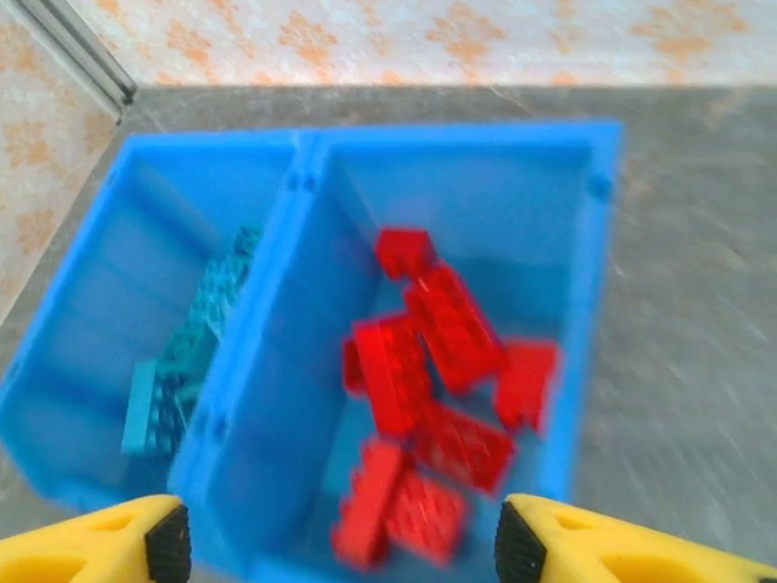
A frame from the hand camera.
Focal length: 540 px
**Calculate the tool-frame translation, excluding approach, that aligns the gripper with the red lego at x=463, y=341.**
You'd move 6.5 centimeters to the right and 6.6 centimeters down.

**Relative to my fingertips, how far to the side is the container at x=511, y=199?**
Just about 9.0 centimeters to the right.

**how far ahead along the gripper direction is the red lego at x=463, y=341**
It's 18.4 centimeters.

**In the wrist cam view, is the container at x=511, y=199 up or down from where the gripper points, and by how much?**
0.3 centimeters up relative to the gripper axis.

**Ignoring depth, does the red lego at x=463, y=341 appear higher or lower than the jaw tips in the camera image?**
In the camera image, the red lego at x=463, y=341 appears higher than the jaw tips.

